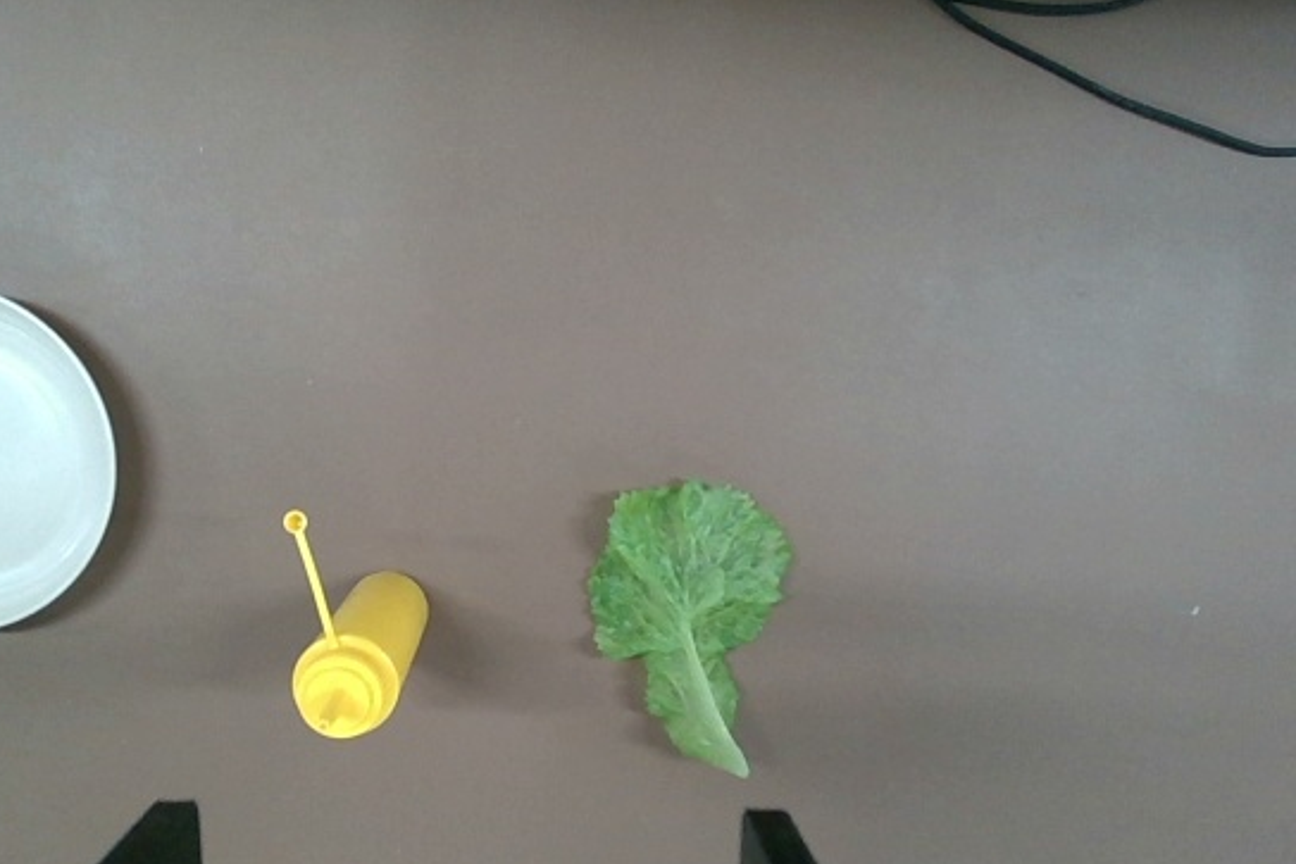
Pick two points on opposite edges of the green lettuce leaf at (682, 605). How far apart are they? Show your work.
Actual size ≈ 13.9 cm
Opposite edges: (659, 717), (708, 484)
Size in the image = √((708 − 659)² + (717 − 484)²) = 238 px
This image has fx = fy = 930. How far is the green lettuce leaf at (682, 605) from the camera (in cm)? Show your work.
Depth = focal length × actual size ÷ size in the image = 930 × 13.9 ÷ 238 = 54.3 cm
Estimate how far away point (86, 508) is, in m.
0.53
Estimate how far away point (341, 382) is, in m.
0.53
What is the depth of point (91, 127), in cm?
51.2
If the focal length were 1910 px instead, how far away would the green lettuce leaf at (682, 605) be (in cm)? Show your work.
Depth = focal length × actual size ÷ size in the image = 1910 × 13.9 ÷ 238 = 111.6 cm
